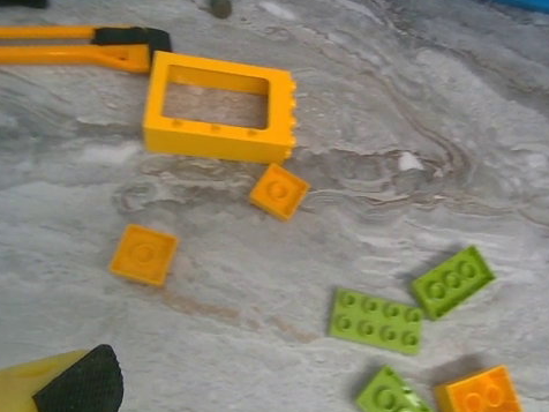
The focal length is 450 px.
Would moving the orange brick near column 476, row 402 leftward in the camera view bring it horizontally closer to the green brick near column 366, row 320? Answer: yes
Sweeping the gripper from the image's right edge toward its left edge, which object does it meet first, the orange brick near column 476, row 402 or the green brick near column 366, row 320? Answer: the orange brick
